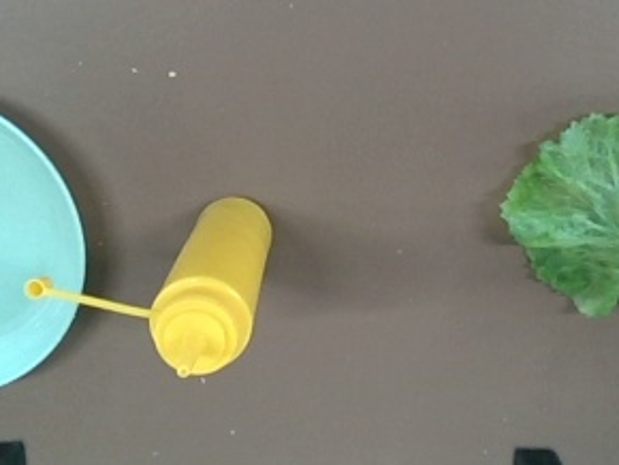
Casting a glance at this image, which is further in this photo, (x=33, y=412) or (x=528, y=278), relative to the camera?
(x=33, y=412)

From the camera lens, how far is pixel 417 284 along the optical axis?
52.7cm

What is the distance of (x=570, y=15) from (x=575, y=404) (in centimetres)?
25.3

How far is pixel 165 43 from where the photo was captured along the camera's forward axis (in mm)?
486

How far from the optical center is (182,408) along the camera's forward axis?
56.3cm

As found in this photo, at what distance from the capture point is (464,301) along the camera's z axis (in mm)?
530

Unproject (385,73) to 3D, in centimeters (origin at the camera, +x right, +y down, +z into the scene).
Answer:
(4.5, -9.5, 48.5)

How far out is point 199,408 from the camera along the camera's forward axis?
22.14 inches

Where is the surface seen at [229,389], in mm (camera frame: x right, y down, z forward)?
(-53, 103, 557)

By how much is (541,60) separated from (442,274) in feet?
0.477

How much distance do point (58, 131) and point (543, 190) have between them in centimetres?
29.6

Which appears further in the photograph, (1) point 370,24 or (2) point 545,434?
(2) point 545,434

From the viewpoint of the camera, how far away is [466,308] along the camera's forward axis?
0.531 metres

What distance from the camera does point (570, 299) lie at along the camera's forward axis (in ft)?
1.729

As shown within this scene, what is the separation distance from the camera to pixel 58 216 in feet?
1.673

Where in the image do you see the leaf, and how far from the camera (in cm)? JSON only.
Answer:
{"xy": [613, 218], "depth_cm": 48.8}

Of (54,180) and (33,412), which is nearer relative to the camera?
(54,180)

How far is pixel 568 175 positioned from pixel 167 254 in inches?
9.91
